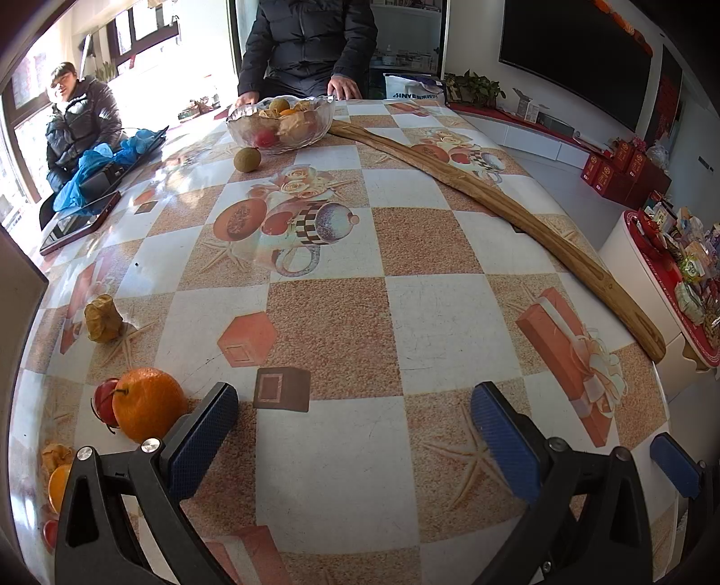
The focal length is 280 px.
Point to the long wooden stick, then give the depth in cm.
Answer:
(495,202), 18.2 cm

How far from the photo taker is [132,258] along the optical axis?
166 millimetres

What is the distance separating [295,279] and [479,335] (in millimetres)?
101

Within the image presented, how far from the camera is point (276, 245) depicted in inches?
6.58

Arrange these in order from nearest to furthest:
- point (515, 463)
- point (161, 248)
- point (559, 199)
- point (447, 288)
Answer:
point (515, 463) < point (447, 288) < point (161, 248) < point (559, 199)

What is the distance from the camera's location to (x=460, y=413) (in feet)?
0.35

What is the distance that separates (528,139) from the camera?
1.44 m

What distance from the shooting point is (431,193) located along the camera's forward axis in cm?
20.3

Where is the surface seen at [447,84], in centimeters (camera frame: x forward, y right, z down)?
(135.4, 64.7, -152.0)

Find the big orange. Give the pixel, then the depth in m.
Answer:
[148,402], 0.081 m

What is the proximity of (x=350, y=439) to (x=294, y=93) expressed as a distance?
118.8 cm

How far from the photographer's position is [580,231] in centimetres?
17.9

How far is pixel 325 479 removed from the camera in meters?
0.09

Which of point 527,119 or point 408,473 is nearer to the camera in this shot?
point 408,473

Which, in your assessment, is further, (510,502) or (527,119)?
(527,119)

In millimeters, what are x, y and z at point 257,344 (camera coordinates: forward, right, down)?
(127, -46, 18)

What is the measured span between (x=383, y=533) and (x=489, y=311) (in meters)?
0.12

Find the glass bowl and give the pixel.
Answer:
(281, 121)

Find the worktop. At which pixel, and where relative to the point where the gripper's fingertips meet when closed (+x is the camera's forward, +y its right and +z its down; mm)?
(432, 324), offset (3, 39, -26)

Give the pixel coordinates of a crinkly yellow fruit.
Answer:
(103, 319)

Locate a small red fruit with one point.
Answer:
[104,400]

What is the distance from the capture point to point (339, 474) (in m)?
0.09

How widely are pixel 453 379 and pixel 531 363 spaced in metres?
0.05
